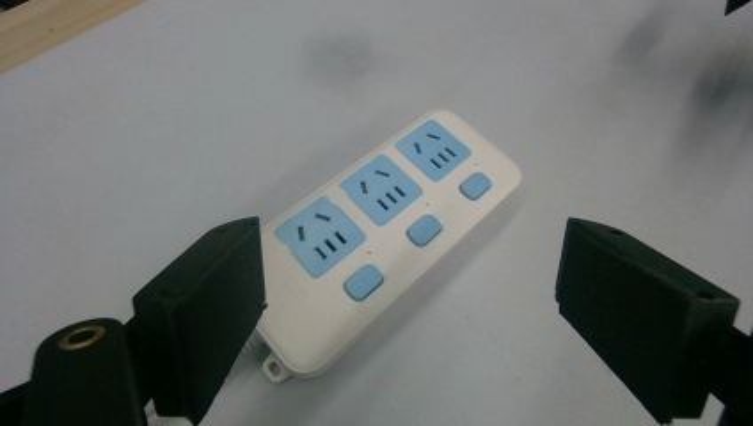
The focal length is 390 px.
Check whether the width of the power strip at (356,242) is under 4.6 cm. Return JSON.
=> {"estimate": false}
